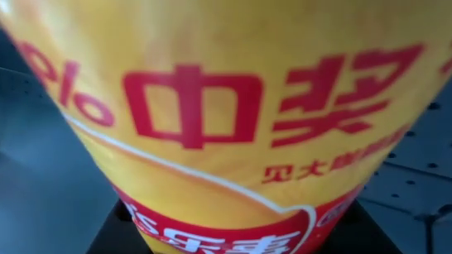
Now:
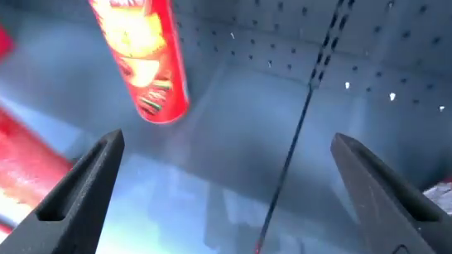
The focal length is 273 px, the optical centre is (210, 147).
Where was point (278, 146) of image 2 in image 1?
out of view
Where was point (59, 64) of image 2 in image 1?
[55, 183]
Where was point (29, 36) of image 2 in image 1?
[17, 138]
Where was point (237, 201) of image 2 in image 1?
out of view
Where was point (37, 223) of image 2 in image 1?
on the gripper
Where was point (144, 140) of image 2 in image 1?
out of view
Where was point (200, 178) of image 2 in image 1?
out of view
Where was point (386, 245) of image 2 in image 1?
on the gripper
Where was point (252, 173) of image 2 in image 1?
out of view
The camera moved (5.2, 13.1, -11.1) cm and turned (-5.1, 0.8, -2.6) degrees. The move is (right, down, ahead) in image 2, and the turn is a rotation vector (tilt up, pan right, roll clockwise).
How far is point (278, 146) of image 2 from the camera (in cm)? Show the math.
Match in image 1: out of view, so can't triangulate
Depth by eye ~ 31.7 cm
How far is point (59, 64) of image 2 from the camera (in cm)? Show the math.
Match in image 1: (55, 183)
Lens distortion: small
With the camera's turn undone = (55, 183) rotated by (5.1, -0.8, 2.6) degrees = (50, 152)
Parallax in y = 152 - 64 = 88 px
Pixels from centre = 152 - 147 = 5 px
Depth = (focal length * move down - pixels from centre * move ahead) / parallax = (273 * 13.1 - 5 * (-11.1)) / 88 = (3576.3 - (-55.5)) / 88 = 3631.8 / 88 = 41.3 cm
